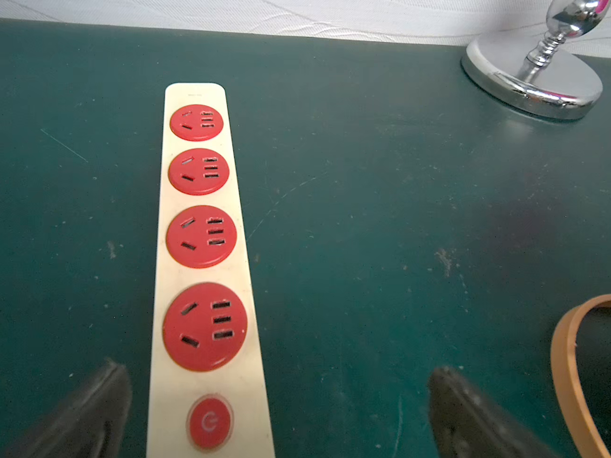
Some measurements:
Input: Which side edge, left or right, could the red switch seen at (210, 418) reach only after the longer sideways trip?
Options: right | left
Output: right
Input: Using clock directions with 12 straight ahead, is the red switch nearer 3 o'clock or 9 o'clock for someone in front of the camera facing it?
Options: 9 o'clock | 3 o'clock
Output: 3 o'clock
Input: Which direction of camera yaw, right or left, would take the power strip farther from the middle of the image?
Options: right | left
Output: right
